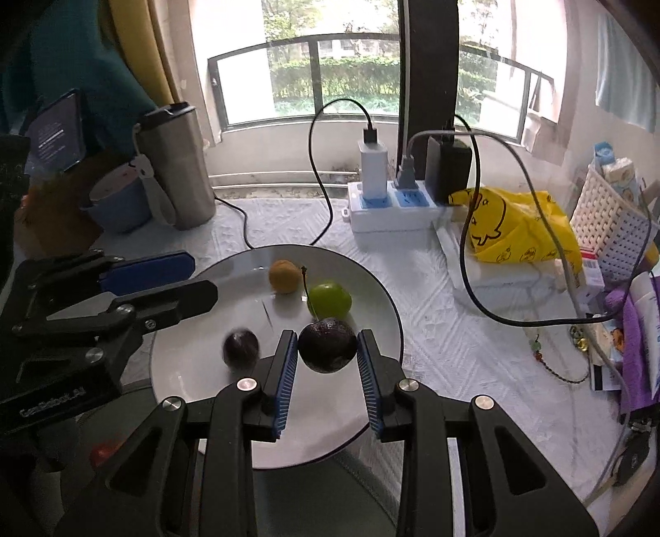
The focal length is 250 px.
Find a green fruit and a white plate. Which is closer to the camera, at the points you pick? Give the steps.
Green fruit: pixel (328, 299), depth ~ 17.4 cm
White plate: pixel (326, 411), depth ~ 13.9 cm
Comparison: 13.9 < 17.4
Closer: white plate
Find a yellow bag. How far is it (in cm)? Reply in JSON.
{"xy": [507, 230], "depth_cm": 16.9}
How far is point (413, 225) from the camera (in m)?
0.260
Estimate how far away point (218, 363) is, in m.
0.168
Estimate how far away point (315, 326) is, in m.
0.117
